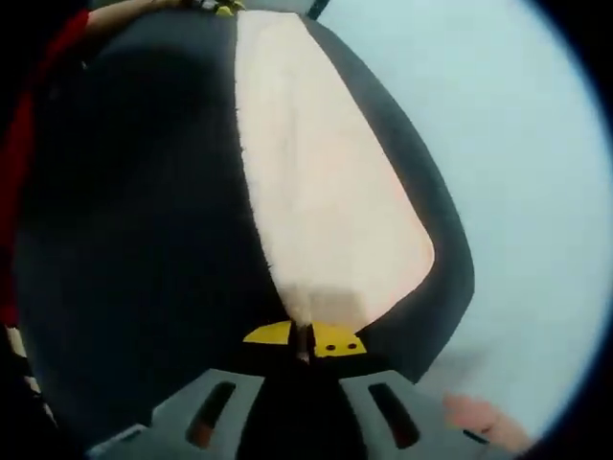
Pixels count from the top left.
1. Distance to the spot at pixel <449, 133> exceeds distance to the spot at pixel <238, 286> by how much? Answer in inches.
My estimate is 9.5 inches.
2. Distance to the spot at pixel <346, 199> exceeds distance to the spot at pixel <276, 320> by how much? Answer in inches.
My estimate is 2.1 inches.
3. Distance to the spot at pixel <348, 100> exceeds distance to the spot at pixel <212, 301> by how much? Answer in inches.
My estimate is 5.3 inches.
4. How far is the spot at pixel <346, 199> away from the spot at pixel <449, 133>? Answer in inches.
Roughly 16.3 inches.
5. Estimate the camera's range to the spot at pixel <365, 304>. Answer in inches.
Its depth is about 5.7 inches.
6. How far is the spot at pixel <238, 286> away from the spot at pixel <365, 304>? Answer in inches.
Best guess: 3.7 inches.
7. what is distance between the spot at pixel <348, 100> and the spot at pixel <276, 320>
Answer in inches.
Roughly 10.8 inches.
